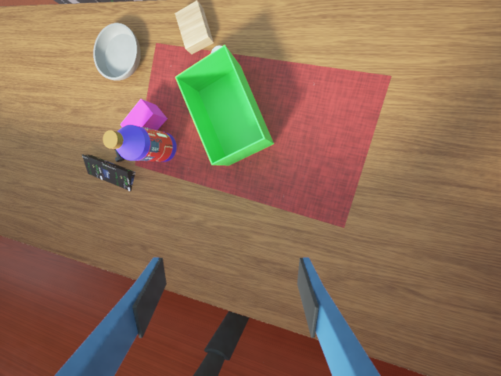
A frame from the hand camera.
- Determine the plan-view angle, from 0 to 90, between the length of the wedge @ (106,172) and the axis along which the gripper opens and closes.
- 17°
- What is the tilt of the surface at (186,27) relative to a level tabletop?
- 0°
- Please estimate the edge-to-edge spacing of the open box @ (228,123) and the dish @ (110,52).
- 150 millimeters
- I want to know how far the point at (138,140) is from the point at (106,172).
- 210 millimeters
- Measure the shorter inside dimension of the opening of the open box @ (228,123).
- 100 millimeters
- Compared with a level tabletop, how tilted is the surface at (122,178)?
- 28°
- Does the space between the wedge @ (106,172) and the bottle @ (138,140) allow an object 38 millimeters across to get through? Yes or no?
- yes
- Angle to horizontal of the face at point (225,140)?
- 1°
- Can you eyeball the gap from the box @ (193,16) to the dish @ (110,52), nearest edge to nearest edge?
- 103 millimeters
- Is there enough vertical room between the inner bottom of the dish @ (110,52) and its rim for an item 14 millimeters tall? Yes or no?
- yes
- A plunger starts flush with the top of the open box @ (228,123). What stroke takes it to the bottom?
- 81 millimeters
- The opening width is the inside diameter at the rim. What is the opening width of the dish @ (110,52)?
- 110 millimeters
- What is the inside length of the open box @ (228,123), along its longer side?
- 167 millimeters
